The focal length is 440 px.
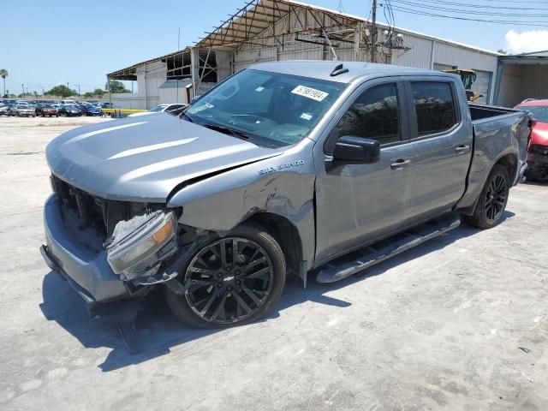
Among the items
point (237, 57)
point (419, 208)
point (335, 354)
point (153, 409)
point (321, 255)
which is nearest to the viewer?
point (153, 409)

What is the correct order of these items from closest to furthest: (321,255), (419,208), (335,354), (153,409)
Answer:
(153,409)
(335,354)
(321,255)
(419,208)

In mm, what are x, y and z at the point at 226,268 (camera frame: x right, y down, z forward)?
(-323, 428, 3004)

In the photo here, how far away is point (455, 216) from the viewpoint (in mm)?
5281

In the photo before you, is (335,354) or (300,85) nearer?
(335,354)

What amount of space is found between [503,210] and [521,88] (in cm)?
3450

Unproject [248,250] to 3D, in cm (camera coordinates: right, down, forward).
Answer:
(-18, 32, 311)

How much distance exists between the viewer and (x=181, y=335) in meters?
3.09

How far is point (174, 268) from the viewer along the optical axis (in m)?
2.72

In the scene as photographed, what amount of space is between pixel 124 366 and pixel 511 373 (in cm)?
246

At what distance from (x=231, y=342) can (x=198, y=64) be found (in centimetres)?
3327

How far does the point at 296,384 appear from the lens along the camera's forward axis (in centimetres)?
265

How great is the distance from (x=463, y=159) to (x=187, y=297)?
10.7 feet

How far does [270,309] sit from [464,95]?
323cm

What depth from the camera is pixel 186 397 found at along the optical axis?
2500 mm

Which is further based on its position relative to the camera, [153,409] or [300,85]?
[300,85]

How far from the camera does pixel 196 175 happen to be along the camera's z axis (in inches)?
107

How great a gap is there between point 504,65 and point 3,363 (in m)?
35.9

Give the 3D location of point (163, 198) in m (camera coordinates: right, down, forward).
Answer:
(-0.64, -0.04, 2.58)

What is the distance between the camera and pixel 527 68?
113 ft

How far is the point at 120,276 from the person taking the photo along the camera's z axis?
2.63 m

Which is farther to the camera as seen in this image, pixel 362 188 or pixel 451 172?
pixel 451 172

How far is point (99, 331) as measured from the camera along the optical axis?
3.12 m
